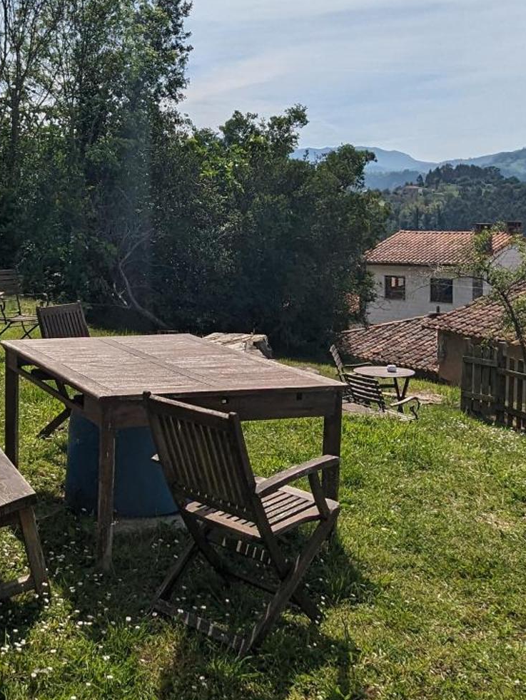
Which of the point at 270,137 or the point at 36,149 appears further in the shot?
the point at 270,137

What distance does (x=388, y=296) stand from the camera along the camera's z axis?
5321cm

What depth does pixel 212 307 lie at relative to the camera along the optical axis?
68.3ft

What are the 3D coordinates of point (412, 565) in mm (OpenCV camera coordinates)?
(802, 1161, 4674)

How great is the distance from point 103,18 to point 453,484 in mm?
15461

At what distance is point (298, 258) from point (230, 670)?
18810 mm

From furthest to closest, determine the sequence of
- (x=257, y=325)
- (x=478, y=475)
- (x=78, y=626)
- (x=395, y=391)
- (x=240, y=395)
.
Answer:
1. (x=257, y=325)
2. (x=395, y=391)
3. (x=478, y=475)
4. (x=240, y=395)
5. (x=78, y=626)

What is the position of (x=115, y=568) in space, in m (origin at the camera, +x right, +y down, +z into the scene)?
(-0.77, 1.11, 4.15)

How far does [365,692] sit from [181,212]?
1725cm

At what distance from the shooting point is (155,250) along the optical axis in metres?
19.7

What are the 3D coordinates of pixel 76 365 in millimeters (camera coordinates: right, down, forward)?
(-1164, 91, 4767)

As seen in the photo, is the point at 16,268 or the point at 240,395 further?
the point at 16,268

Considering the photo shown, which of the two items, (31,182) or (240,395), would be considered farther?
(31,182)

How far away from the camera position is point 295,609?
3.98m

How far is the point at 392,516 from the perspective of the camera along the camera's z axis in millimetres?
5403

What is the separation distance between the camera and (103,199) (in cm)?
1854

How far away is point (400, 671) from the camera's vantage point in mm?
3548

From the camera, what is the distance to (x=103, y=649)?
335 cm

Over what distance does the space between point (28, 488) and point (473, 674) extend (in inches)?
80.1

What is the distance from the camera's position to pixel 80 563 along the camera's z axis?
4.15 metres

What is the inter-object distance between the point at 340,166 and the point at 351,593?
20.0 meters

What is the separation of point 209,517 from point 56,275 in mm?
15066

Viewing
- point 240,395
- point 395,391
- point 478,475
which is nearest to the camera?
point 240,395
